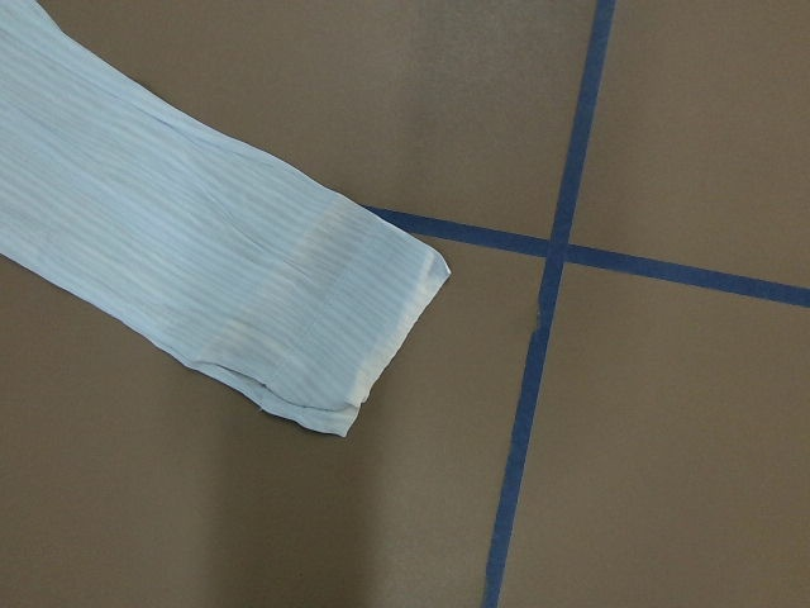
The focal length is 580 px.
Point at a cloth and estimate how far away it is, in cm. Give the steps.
Position in the image: (276, 288)
Edges: (114, 316), (226, 136)
Size in the image = √((226 − 114)² + (316 − 136)²) = 212 px
True size ≈ 11.6 cm
Distance = focal length × true size / size in the image = 580 × 11.6 / 212 = 31.7 cm
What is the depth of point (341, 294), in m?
0.318
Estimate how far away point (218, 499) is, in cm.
32.2
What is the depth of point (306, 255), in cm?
31.9
